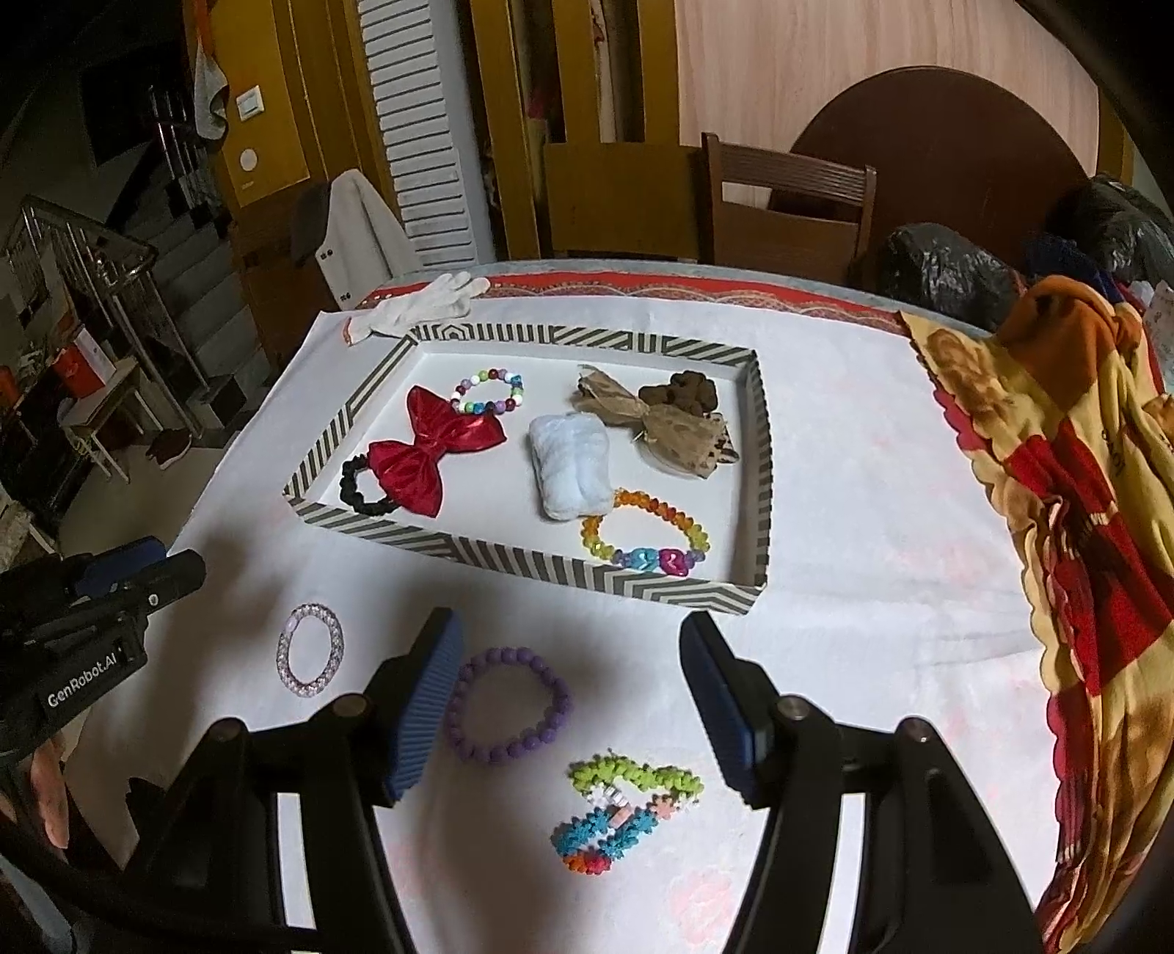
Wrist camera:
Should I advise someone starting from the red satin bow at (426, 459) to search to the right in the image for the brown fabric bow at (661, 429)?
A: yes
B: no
A
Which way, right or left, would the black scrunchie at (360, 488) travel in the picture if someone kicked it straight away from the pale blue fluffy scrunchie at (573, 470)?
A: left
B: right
A
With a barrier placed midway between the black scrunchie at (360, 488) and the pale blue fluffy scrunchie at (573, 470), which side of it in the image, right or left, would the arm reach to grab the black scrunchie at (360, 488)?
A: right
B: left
B
